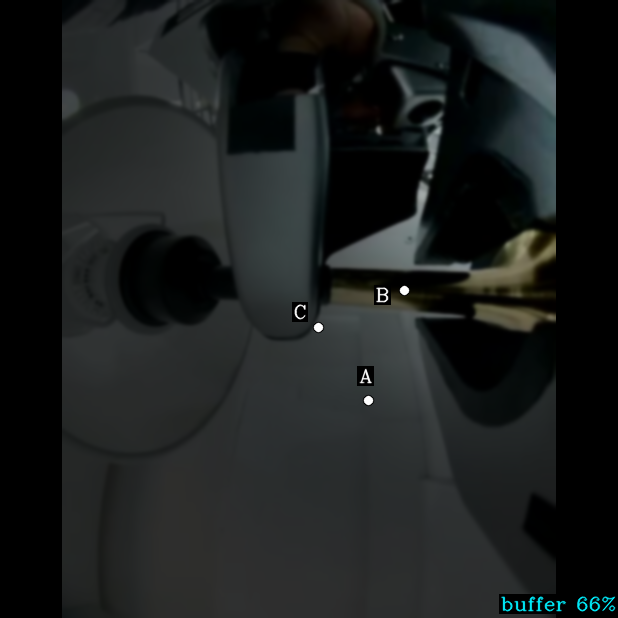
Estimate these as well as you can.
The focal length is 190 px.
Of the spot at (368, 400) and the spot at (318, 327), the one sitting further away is the spot at (318, 327).
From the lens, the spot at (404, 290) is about 8.0 cm away.
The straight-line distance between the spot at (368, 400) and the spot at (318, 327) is 16.2 cm.
